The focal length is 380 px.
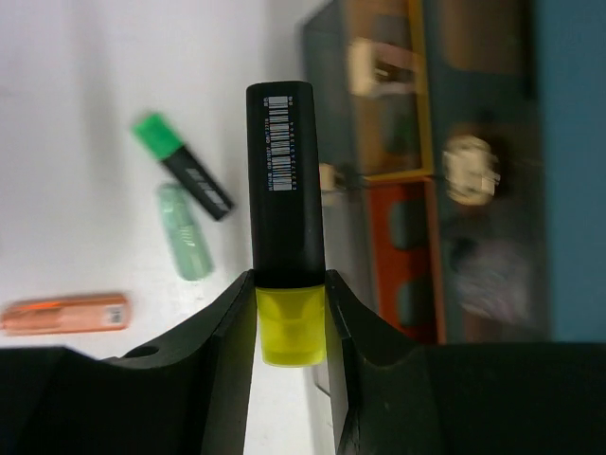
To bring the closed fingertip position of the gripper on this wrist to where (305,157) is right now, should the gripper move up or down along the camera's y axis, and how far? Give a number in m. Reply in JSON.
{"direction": "up", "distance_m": 0.046}

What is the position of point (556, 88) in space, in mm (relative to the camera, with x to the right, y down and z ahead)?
(136, -77, 201)

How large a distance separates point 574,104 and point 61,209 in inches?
13.82

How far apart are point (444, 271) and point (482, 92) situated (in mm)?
121

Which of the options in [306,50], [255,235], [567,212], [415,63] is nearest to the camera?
[255,235]

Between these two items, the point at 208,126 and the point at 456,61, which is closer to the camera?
the point at 456,61

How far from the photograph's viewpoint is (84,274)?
292 millimetres

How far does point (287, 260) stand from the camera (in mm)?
137

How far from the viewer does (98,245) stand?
11.66 inches

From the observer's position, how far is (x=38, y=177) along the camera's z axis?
10.79 inches

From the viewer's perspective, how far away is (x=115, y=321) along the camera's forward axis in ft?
0.963

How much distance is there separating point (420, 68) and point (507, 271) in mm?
147

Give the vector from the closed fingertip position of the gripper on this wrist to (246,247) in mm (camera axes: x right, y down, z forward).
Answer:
(-51, -2, 210)

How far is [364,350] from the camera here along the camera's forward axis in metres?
0.071

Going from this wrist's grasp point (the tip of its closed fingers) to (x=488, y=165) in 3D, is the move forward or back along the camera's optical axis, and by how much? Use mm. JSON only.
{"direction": "forward", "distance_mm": 66}

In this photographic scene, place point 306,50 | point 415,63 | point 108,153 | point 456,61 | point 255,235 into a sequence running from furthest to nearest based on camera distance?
point 306,50 → point 108,153 → point 415,63 → point 456,61 → point 255,235

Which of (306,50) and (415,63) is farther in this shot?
(306,50)

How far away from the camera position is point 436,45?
244 mm

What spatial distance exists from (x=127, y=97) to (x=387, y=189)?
9.05 inches

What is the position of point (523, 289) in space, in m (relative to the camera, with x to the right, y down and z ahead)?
(0.130, 0.035, 0.221)

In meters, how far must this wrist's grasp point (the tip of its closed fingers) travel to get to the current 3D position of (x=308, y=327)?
0.021

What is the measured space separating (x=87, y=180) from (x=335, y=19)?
0.805 ft

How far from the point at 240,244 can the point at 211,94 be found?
0.139 metres

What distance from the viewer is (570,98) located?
8.21 inches

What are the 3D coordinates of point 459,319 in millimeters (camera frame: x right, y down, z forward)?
(109, 63, 263)

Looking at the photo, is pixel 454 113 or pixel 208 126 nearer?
pixel 454 113

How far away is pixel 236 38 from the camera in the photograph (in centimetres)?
34.6
